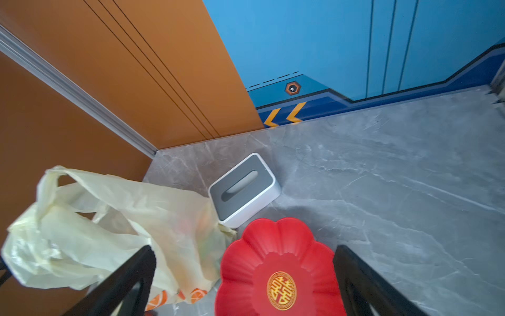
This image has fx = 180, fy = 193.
> Left or right of the gripper: the red flower-shaped dish at 277,271?
right
> What's the along-axis gap between the gripper tips and the red flower-shaped dish at 277,271, in mm?
171
> The red flower-shaped dish at 277,271: how far above or below the gripper axis, as the wrist camera sees it, in mm? Count up as positive.
-298
